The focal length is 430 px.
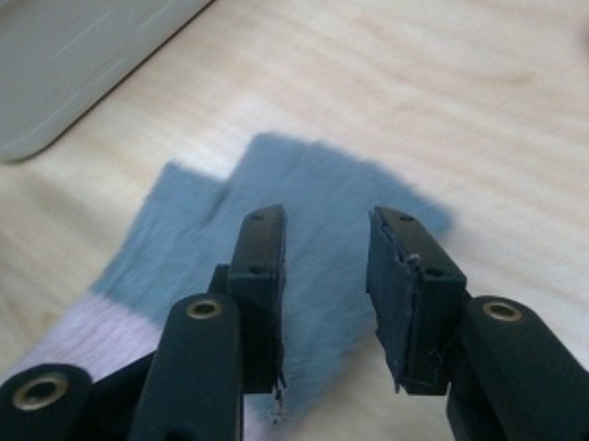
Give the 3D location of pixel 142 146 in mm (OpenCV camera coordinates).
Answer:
(-80, -39, 223)

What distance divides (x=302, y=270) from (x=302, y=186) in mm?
38

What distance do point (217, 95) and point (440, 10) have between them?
0.442 feet

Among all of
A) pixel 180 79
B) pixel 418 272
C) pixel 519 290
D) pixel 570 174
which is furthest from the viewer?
pixel 180 79

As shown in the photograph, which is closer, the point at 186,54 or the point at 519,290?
the point at 519,290

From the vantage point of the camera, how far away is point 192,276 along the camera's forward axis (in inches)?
6.86

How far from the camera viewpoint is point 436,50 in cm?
23.0

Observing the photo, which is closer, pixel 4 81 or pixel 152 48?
pixel 4 81

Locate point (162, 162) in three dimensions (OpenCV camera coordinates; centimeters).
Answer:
(-6.7, -3.0, 21.6)

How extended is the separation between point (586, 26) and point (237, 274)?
9.70 inches

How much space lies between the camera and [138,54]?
0.245 m

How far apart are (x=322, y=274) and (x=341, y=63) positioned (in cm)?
12.7

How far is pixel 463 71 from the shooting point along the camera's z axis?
221 millimetres

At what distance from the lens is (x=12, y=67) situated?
0.191 metres

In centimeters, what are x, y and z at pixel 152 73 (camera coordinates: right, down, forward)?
(-8.3, -8.6, 24.8)

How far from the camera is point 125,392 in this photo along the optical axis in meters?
0.061

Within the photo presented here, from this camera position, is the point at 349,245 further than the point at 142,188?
No

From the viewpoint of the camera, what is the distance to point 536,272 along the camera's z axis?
168 millimetres

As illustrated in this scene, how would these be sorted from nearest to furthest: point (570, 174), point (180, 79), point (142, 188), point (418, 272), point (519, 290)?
1. point (418, 272)
2. point (519, 290)
3. point (570, 174)
4. point (142, 188)
5. point (180, 79)

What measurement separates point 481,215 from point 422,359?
12.3 cm

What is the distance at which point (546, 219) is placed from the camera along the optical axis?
6.98 inches

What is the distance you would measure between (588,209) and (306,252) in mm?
117

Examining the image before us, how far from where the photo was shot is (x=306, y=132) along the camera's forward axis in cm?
21.4
